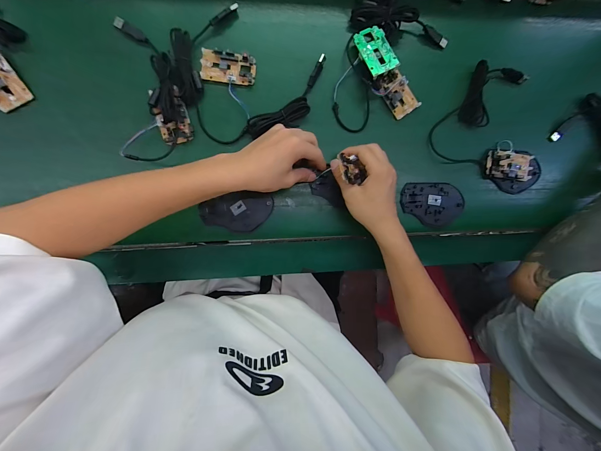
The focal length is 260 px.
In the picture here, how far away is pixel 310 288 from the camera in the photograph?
1.757ft

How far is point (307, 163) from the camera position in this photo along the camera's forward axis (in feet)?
1.359

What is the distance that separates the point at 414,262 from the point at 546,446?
2.009 metres

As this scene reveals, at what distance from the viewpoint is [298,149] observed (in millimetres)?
339

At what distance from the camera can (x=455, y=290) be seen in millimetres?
766

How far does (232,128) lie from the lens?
40.2 centimetres

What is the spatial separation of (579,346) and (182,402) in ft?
1.720

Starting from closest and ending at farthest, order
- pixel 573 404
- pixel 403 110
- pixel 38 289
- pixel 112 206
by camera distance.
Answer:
pixel 38 289
pixel 112 206
pixel 403 110
pixel 573 404

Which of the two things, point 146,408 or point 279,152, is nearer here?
point 146,408

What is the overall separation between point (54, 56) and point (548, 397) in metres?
1.066

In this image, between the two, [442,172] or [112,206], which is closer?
[112,206]

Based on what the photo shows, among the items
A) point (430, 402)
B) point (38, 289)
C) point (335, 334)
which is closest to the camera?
point (38, 289)

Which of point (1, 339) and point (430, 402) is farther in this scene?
point (430, 402)

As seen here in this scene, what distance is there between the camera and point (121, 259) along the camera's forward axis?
389mm

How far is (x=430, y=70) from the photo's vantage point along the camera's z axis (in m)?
0.452

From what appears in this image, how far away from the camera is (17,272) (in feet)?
0.698

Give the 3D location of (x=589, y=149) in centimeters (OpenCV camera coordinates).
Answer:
(57.1, -15.1, 51.3)

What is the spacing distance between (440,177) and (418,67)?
0.641 feet

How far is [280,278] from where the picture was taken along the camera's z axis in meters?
0.514

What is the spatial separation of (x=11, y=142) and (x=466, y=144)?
2.361ft

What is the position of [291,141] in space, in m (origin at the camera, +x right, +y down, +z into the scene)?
(-0.012, -0.109, 0.338)

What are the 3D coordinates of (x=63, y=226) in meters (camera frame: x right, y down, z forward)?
(-0.229, 0.001, 0.250)

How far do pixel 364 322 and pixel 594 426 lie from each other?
2.552 feet
